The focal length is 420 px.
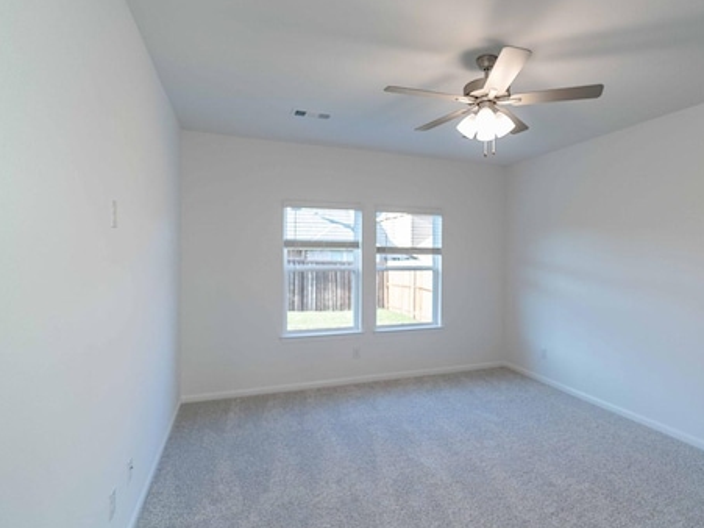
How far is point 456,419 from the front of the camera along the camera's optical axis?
12.2 ft

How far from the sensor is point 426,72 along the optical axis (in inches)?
106

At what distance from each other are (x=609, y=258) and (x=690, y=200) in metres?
0.89

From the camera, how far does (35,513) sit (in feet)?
4.23

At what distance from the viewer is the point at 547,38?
218 centimetres

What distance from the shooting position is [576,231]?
4.20 metres

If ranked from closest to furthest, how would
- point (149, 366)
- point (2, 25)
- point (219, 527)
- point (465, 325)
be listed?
point (2, 25)
point (219, 527)
point (149, 366)
point (465, 325)

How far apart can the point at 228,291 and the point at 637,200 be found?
401cm

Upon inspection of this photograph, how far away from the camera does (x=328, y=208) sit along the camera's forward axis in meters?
4.76

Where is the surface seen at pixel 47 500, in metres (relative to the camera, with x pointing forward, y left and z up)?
(1.37, 0.88, -0.70)

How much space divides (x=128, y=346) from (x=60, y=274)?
0.97 metres

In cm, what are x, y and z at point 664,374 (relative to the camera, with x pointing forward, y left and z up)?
(331, -264, -93)

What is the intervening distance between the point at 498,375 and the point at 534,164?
8.39ft

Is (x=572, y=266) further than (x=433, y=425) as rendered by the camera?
Yes

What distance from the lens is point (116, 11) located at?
2003mm

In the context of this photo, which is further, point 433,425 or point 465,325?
point 465,325

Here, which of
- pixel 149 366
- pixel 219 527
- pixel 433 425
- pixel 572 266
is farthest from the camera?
pixel 572 266

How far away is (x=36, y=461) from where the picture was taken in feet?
4.24

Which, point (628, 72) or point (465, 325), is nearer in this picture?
point (628, 72)

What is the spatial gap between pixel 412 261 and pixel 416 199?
0.76 meters

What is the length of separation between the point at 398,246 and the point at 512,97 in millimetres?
2874

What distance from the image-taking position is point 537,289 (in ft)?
15.7

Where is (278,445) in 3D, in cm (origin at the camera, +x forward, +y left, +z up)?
(332, 53, -138)
